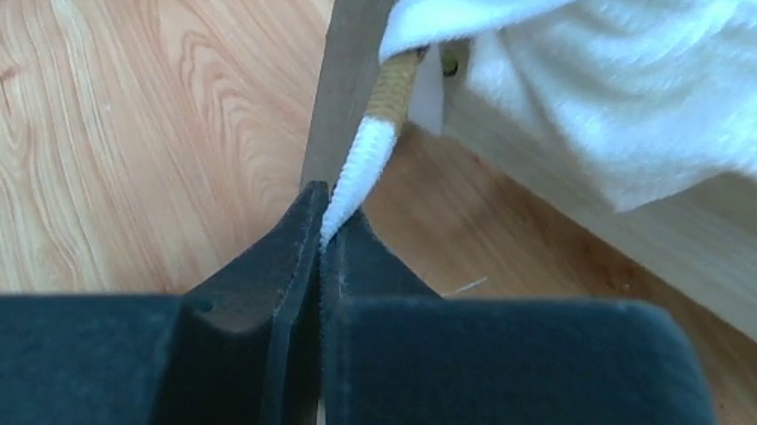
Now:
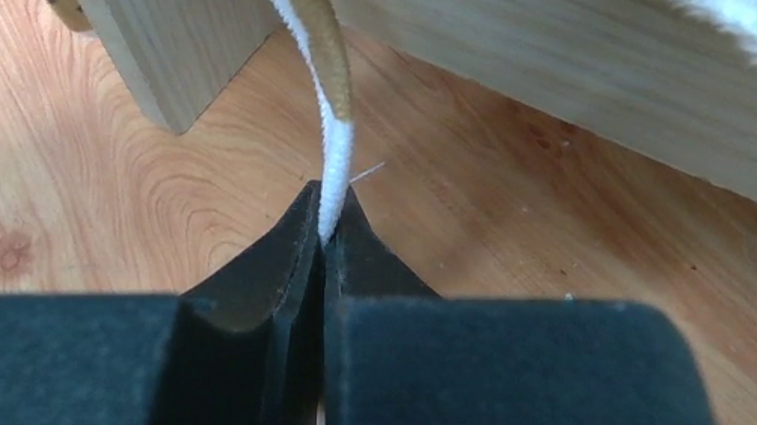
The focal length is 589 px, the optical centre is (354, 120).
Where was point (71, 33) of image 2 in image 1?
[222, 109]
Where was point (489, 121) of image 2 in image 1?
[568, 256]
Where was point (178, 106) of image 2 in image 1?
hidden
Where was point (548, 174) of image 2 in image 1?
hidden
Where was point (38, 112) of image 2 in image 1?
[196, 179]
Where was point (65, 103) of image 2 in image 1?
[219, 175]
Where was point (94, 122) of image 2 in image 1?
[246, 198]
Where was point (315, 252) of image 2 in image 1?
on the gripper
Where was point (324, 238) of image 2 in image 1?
on the gripper
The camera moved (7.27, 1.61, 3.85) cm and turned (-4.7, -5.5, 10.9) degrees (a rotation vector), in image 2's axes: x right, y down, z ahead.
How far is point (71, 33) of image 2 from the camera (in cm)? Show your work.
Match in image 1: (222, 109)
Lens distortion: small
With the camera's turn undone = (222, 109) rotated by (4.7, 5.5, -10.9) degrees = (275, 81)
Disparity in x = 275 - 71 = 204 px
Pixels from centre = 275 - 354 = -79 px
Depth = (focal length × move right - pixels from centre × move ahead) / disparity = (589 × 7.27 - (-79) × 3.85) / 204 = (4282.03 - (-304.15)) / 204 = 4586.18 / 204 = 22.5 cm
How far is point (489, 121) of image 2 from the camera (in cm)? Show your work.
Match in image 1: (568, 256)
Lens distortion: small
With the camera's turn undone = (568, 256) rotated by (4.7, 5.5, -10.9) degrees = (649, 162)
Disparity in x = 649 - 489 = 160 px
Pixels from centre = 649 - 354 = 295 px
Depth = (focal length × move right - pixels from centre × move ahead) / disparity = (589 × 7.27 - 295 × 3.85) / 160 = (4282.03 - 1135.75) / 160 = 3146.28 / 160 = 19.7 cm
